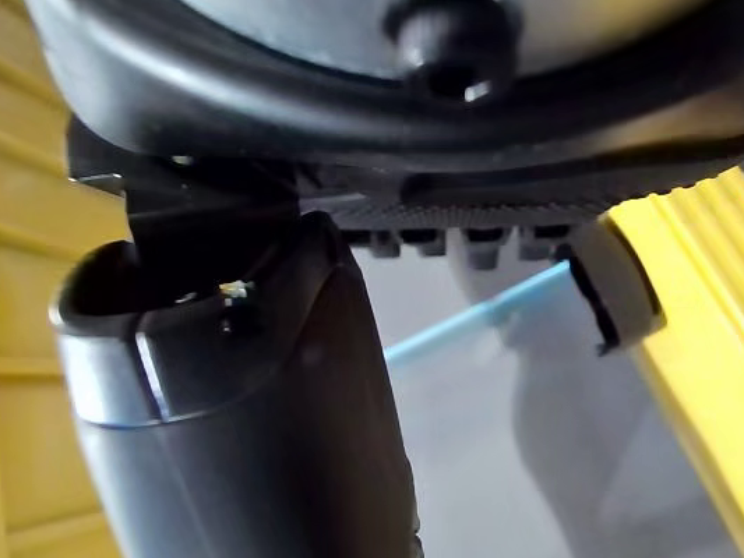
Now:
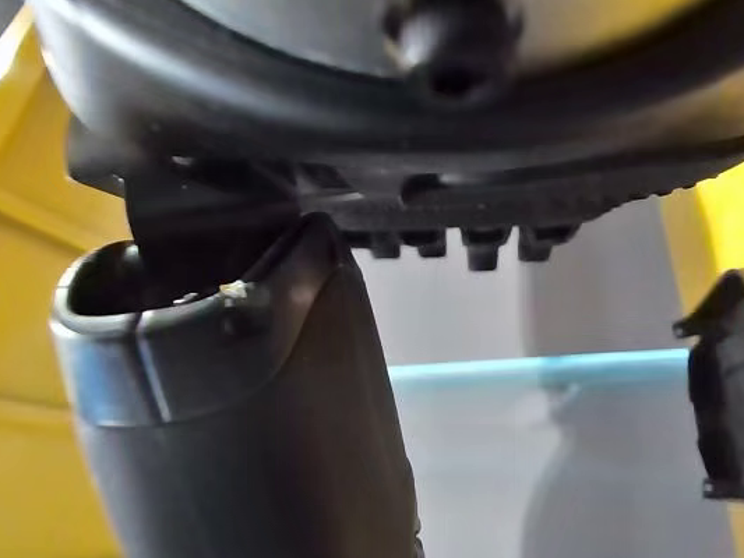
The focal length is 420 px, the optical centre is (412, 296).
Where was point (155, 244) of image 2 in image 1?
on the gripper
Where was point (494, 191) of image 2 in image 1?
on the gripper
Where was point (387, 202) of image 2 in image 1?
on the gripper
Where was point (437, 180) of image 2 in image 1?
on the gripper
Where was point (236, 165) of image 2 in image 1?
on the gripper
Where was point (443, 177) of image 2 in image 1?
on the gripper
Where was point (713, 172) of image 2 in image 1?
on the gripper
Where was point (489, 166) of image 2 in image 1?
on the gripper
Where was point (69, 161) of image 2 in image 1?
on the gripper
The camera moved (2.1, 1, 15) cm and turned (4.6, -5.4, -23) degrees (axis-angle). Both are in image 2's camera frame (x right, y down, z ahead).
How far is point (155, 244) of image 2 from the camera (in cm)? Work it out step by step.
Same point in image 1: it moves with the camera, so can't triangulate
Estimated depth: about 6.8 cm
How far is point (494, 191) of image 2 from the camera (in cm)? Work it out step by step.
Same point in image 1: it moves with the camera, so can't triangulate
Estimated depth: about 7.1 cm
